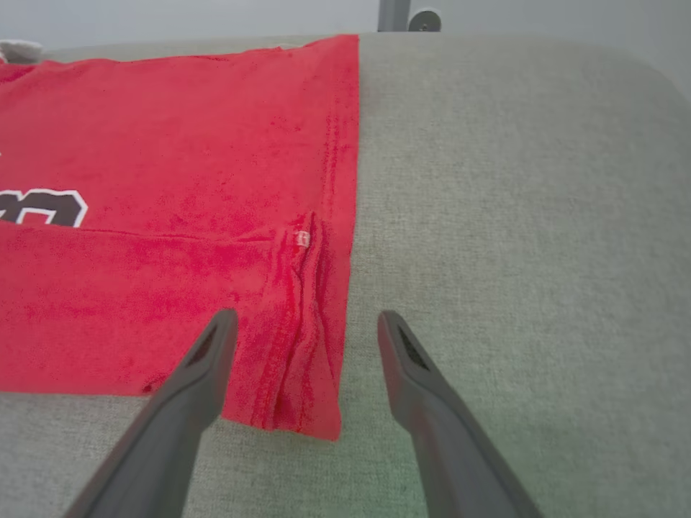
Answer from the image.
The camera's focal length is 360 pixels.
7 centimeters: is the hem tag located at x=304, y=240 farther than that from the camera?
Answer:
yes
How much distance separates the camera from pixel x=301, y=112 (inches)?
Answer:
8.8 inches
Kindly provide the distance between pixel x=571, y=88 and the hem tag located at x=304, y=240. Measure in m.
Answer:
0.231 meters
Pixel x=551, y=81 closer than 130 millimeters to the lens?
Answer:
no
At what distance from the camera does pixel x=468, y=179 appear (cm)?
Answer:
21.1 centimeters
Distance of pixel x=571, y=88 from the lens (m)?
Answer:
0.264 meters
